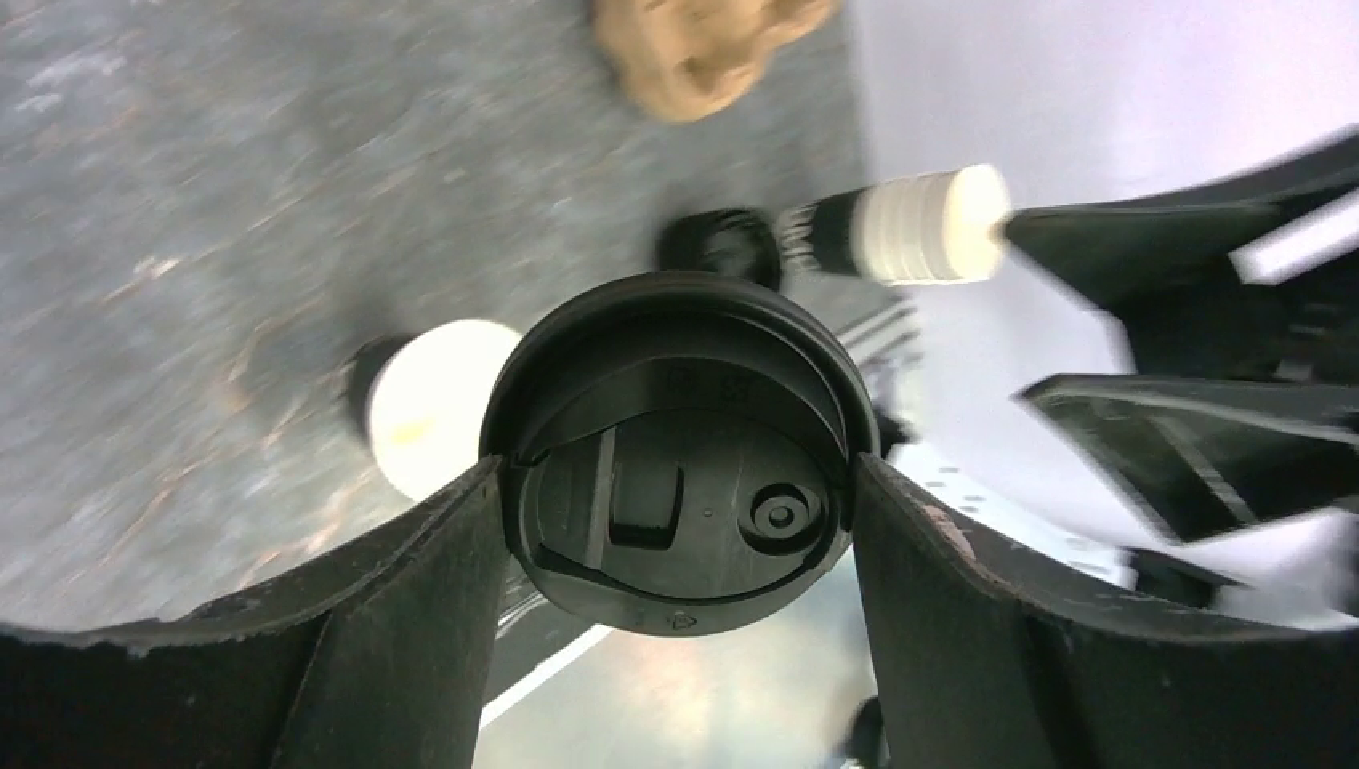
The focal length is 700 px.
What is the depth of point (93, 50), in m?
0.311
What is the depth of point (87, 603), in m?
0.329
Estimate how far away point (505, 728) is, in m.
0.495
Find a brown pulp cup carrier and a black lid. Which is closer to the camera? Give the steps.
Brown pulp cup carrier: at (648, 39), depth ~ 43.0 cm
Black lid: at (681, 428), depth ~ 13.7 cm
Comparison: 13.7 < 43.0
Closer: black lid
